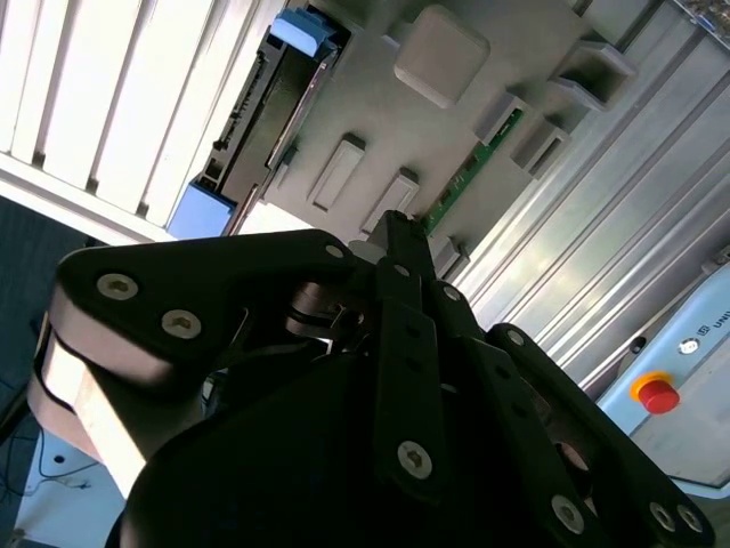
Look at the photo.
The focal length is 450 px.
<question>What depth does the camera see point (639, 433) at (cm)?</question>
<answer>43 cm.</answer>
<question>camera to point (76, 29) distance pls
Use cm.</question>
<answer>29 cm.</answer>
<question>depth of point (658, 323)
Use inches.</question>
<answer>16 in.</answer>
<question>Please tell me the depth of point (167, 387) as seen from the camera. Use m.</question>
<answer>0.07 m.</answer>
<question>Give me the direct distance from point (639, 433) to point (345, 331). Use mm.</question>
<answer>441 mm.</answer>
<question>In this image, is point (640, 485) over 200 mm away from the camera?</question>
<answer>No.</answer>
